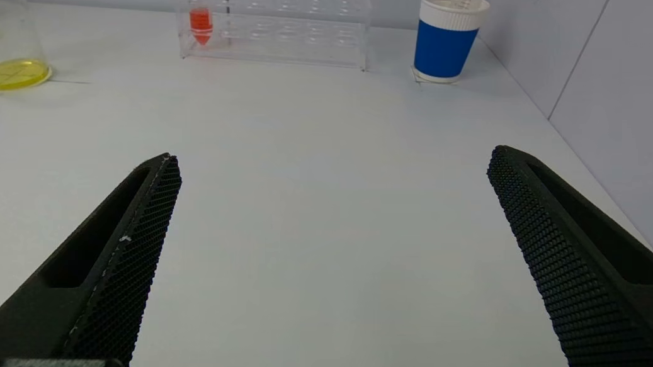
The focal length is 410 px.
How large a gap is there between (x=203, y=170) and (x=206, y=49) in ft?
0.81

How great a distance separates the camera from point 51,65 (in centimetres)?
46.5

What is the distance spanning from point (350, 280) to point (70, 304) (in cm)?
20.8

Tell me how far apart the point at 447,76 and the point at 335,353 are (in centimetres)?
38.4

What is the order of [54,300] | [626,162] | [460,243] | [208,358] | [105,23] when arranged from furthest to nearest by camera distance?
[105,23] > [626,162] > [460,243] > [208,358] > [54,300]

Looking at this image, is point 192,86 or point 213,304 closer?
point 213,304

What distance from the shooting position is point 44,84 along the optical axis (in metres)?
0.43

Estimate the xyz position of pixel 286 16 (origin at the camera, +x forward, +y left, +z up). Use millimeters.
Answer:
(650, 66, 268)

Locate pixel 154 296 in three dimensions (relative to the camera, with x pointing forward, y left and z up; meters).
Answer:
(0.240, 0.104, -0.068)

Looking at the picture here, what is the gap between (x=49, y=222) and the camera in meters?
0.28

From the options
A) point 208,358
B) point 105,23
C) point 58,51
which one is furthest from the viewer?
point 105,23

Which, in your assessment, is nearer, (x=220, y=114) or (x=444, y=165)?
(x=444, y=165)

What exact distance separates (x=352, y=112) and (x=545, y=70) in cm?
22.7

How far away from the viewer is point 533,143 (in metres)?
0.42

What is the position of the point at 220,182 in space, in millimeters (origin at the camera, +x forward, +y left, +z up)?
(328, 87, 1)

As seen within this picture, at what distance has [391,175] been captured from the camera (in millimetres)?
357

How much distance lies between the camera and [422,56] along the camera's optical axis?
0.50m

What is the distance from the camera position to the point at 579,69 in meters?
0.41

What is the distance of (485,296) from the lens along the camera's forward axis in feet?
0.87

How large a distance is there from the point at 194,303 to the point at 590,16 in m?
0.43

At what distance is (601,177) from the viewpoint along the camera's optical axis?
14.83 inches

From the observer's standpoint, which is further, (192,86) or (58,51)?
(58,51)

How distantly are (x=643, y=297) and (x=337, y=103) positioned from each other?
0.39 meters
